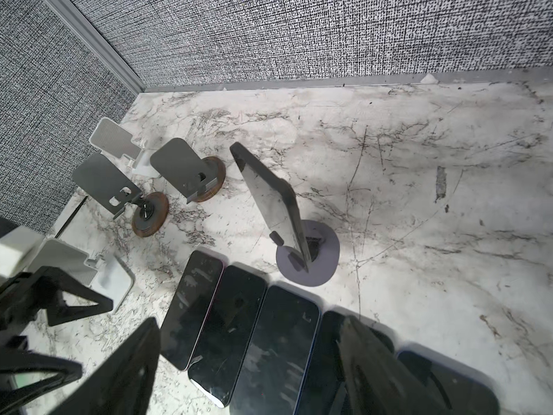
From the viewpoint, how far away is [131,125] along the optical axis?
0.64 metres

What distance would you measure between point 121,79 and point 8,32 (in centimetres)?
27.0

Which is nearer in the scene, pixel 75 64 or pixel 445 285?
pixel 445 285

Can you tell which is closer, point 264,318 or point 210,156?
point 264,318

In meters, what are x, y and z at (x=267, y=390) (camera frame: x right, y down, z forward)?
(-0.012, 0.191, 0.267)

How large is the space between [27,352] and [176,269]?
0.21 metres

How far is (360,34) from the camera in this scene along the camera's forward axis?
1.250 ft

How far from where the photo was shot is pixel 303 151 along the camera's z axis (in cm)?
38.8

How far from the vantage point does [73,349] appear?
384 mm

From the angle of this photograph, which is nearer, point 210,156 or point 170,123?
point 210,156

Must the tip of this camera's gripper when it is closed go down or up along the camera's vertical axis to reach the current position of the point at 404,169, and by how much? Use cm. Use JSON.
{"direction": "up", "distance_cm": 9.4}

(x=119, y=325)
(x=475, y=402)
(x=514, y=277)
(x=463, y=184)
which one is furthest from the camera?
(x=119, y=325)

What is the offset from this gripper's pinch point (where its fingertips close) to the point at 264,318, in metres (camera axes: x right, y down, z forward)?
(-0.003, 0.083, 0.202)

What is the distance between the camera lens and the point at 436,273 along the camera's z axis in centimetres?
27.0

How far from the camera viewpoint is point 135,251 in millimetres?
429

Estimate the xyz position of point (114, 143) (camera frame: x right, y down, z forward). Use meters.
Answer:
(-0.350, -0.129, 0.455)

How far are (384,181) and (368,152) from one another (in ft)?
0.16

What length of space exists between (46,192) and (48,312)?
572mm

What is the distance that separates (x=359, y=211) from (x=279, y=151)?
16.4 cm

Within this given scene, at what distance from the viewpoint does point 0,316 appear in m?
0.18

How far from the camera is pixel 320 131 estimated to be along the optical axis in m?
0.39

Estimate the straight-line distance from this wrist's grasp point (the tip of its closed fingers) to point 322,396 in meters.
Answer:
0.21

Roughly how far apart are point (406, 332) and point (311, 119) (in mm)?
308

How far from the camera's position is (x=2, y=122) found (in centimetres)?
49.0

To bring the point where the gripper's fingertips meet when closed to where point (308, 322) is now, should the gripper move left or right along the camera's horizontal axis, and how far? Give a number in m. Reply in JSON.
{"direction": "right", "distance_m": 0.049}

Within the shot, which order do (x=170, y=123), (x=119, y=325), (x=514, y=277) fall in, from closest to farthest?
(x=514, y=277) → (x=119, y=325) → (x=170, y=123)

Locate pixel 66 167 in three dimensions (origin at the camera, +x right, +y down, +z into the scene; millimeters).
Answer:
(-645, -115, 628)
